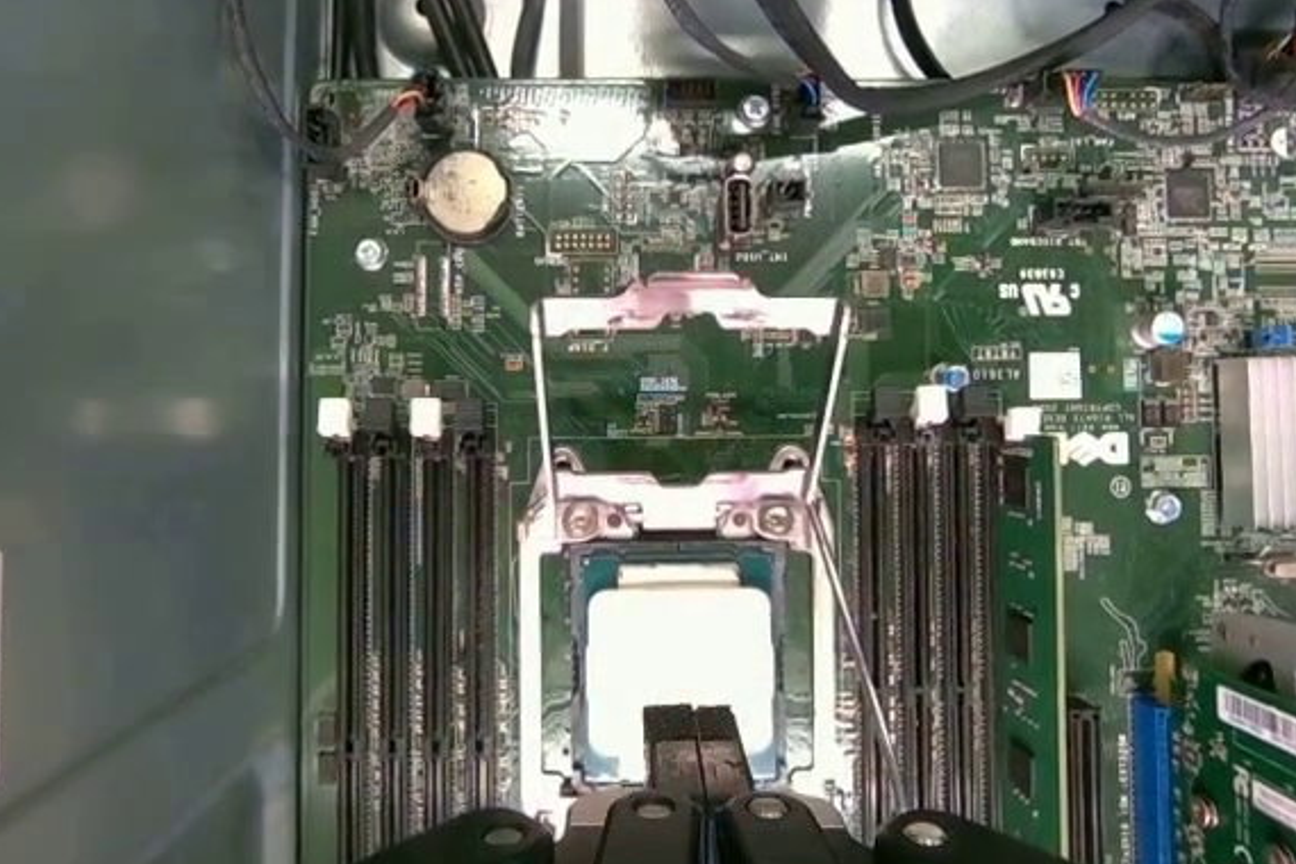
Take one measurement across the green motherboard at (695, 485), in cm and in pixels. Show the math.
True size: about 22.6 cm
Edge pixels: (306, 475), (1224, 499)
Apparent size = sqrt((1224 - 306)^2 + (499 - 475)^2) = 918 px
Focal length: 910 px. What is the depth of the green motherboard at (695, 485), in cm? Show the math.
Distance = focal length * true size / apparent size = 910 * 22.6 / 918 = 22.4 cm
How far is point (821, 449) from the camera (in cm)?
21.6
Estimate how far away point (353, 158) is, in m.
0.222
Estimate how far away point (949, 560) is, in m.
0.216
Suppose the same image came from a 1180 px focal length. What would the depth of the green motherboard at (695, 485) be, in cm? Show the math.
Distance = focal length * true size / apparent size = 1180 * 22.6 / 918 = 29.1 cm
